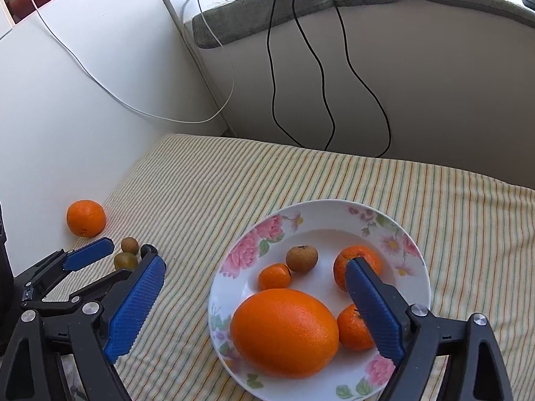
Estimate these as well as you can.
Q: Compared with 6 centimeters, is the brown longan narrower? (yes/no)
A: yes
Q: To reach the brown longan, which way would the floral plate seen at (391,226) need to slide across the image, right or left?
A: left
Q: With the brown longan as the goal, is the required motion of the greenish fruit seen at (125,260) to the left or to the right in the image?
A: right
Q: The greenish fruit seen at (125,260) is where the floral plate seen at (391,226) needs to go. Does it have to move closer to the camera or farther from the camera?
A: farther
